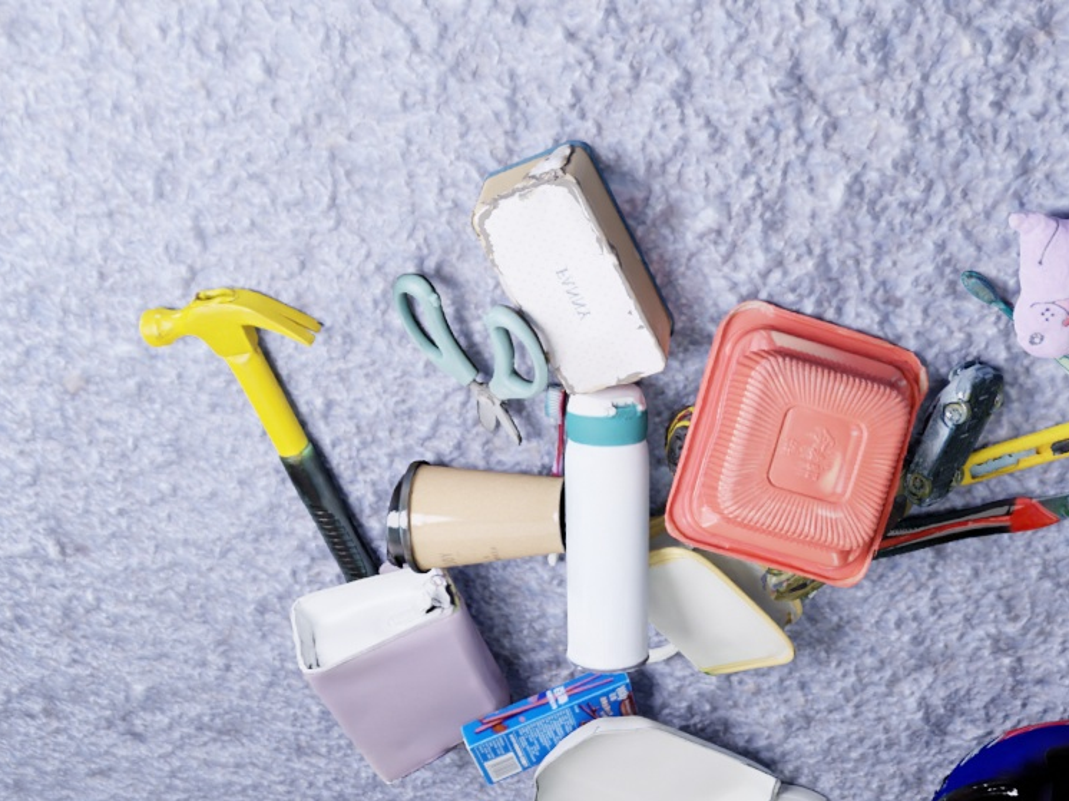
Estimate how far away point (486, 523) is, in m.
1.009
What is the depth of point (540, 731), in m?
1.197
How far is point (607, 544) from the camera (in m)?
0.986
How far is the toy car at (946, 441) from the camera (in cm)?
98.6
